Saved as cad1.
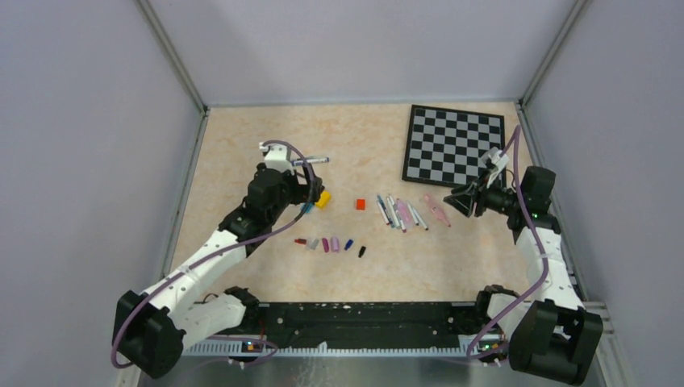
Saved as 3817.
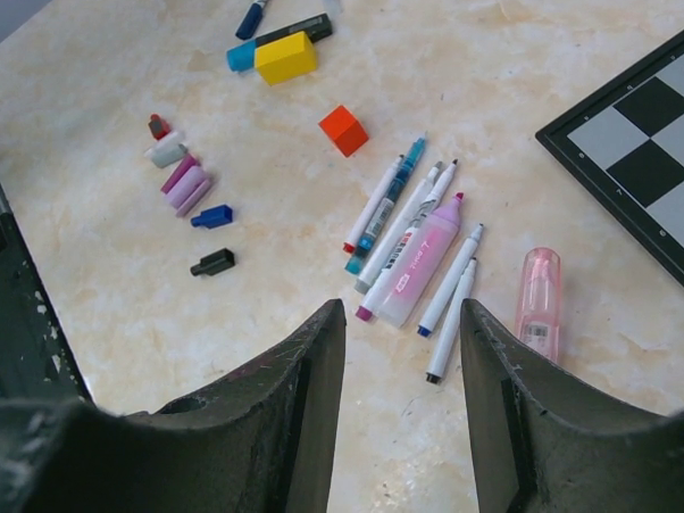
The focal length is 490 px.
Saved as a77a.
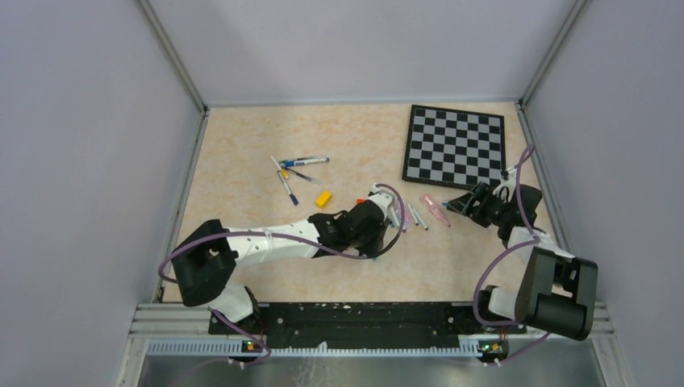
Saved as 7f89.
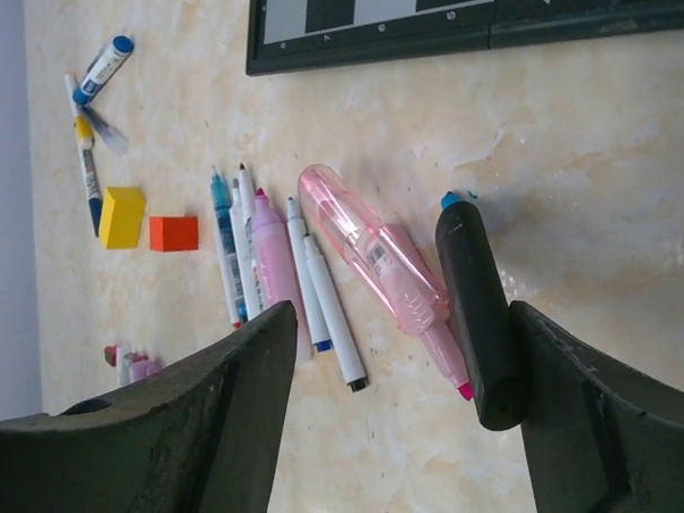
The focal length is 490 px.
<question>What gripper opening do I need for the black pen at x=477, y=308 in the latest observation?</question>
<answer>Approx. 0.017 metres</answer>
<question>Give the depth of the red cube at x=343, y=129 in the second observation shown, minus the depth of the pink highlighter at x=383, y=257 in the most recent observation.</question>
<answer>0.170 metres</answer>
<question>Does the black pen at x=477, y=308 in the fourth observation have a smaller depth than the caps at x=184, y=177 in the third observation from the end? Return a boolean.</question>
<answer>True</answer>
